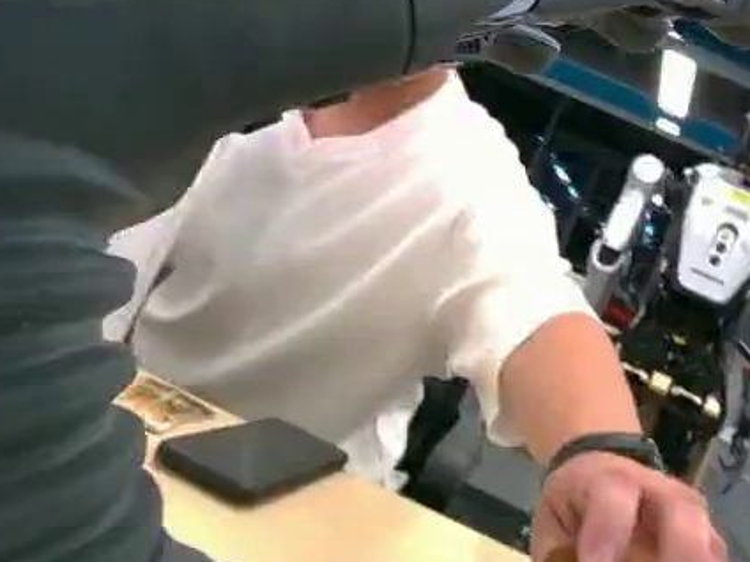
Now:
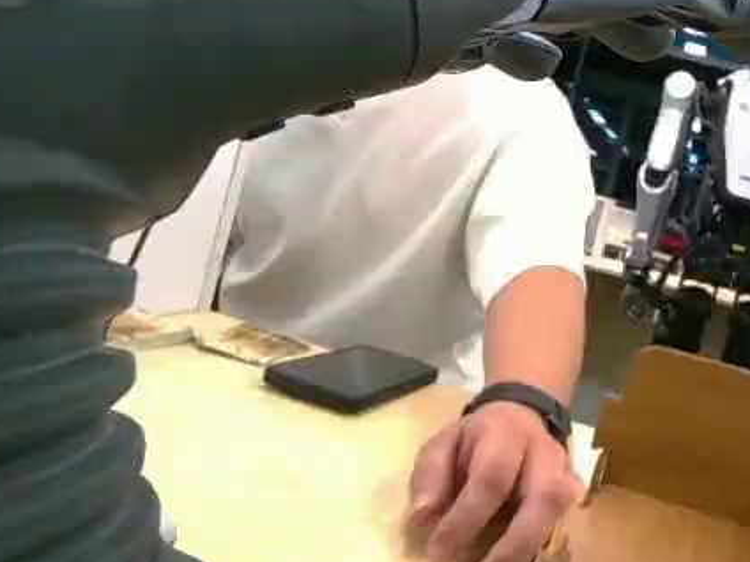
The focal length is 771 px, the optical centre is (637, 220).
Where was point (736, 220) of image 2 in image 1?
[681, 309]
